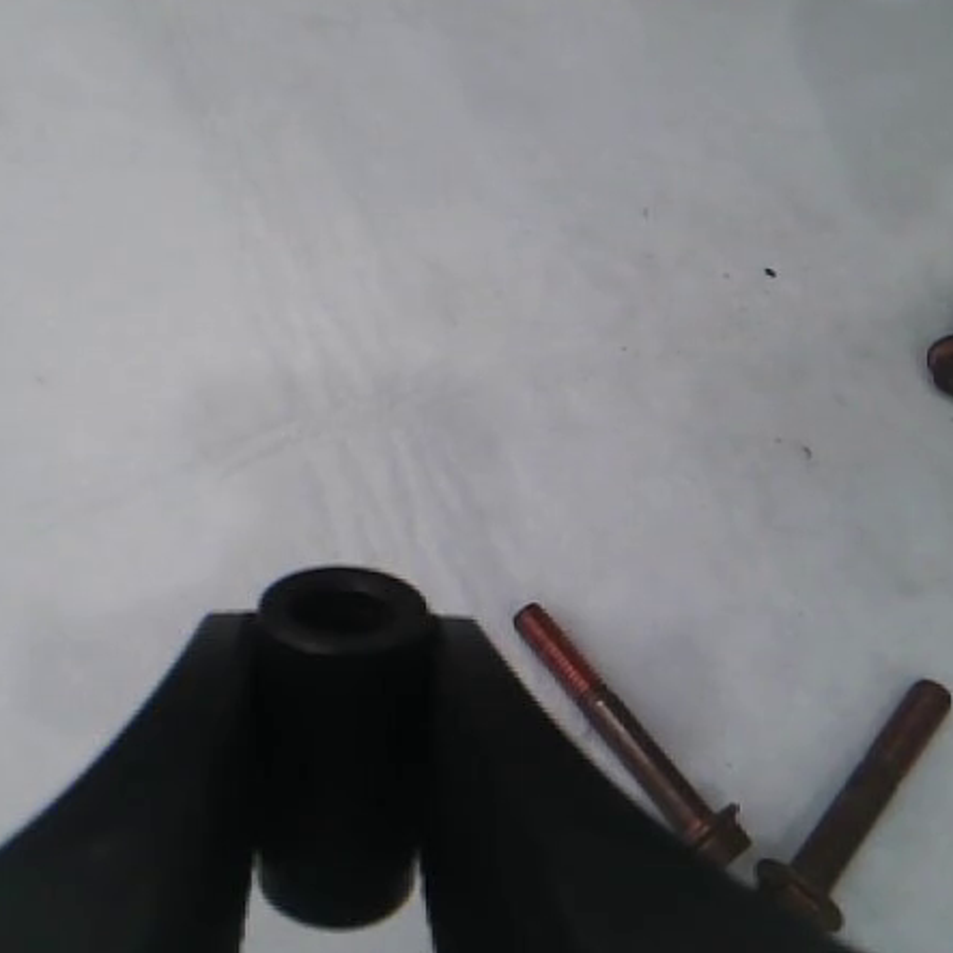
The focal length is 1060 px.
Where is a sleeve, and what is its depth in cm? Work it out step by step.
Pixel: (338, 801)
Opposite edges: (323, 928), (353, 568)
Size in the image = sqrt((353 - 323)^2 + (928 - 568)^2) = 361 px
Physical size ≈ 3.8 cm
Distance = focal length * physical size / size in the image = 1060 * 3.8 / 361 = 11.2 cm
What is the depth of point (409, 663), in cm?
10.2
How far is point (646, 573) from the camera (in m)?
0.288
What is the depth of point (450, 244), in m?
0.341
